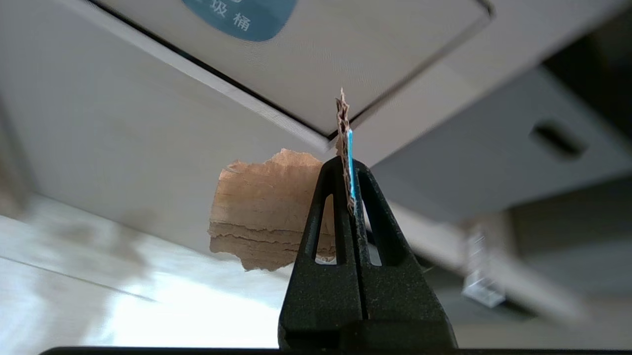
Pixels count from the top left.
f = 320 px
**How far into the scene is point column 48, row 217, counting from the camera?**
about 657 millimeters

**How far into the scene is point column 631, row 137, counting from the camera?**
about 315 millimeters

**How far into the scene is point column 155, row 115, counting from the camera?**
about 345 millimeters

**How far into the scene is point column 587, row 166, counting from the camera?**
about 358 millimeters

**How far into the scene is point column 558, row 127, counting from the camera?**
about 322 millimeters

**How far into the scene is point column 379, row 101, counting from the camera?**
about 287 millimeters

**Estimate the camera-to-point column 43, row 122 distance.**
about 393 millimeters

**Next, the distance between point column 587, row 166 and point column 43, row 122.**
about 645 millimeters

